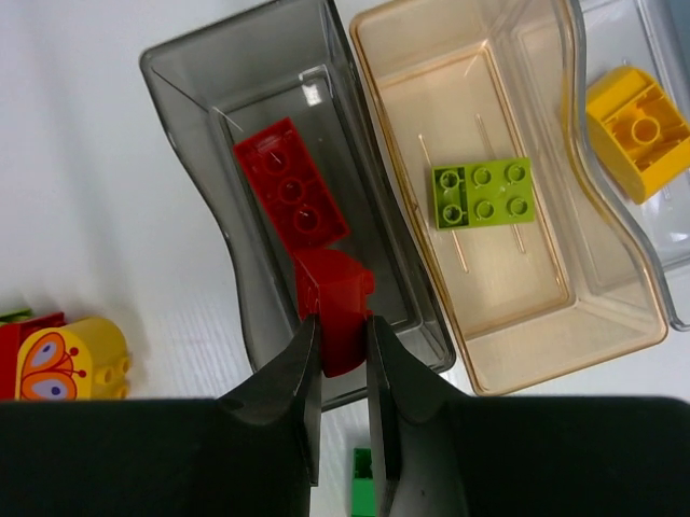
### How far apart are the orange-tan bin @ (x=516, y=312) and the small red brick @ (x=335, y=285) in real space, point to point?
14 cm or so.

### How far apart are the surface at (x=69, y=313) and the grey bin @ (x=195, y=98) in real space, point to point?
14 cm or so.

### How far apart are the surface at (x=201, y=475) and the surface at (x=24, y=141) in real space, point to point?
28 cm or so.

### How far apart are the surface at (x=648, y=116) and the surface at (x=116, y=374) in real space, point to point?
30 cm or so.

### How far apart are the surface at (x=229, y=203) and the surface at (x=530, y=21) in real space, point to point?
18 cm or so.

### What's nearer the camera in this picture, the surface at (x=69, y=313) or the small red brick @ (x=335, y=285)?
The nearer one is the small red brick @ (x=335, y=285).

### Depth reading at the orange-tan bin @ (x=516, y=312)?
It's roughly 23 cm from the lens.

